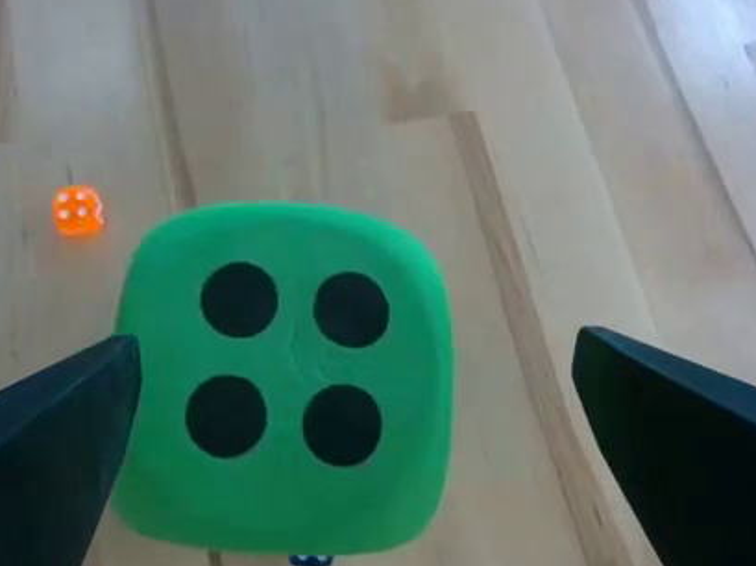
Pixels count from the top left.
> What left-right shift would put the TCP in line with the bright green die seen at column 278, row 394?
1.9 centimeters to the left
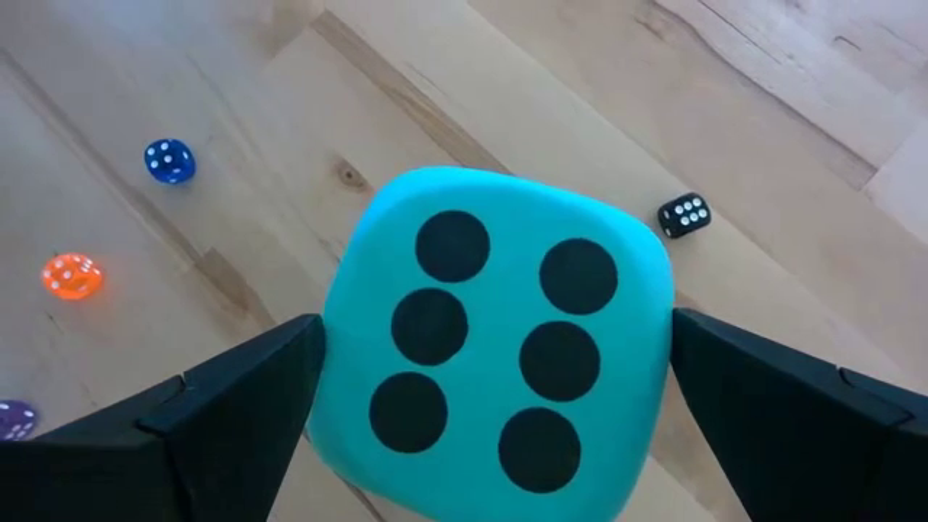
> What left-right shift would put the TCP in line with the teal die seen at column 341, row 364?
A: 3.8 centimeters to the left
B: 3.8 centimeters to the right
A
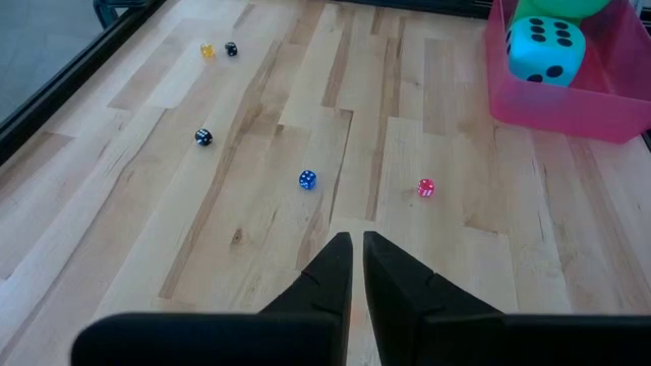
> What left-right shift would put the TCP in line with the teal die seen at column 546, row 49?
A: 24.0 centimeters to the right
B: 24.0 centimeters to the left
A
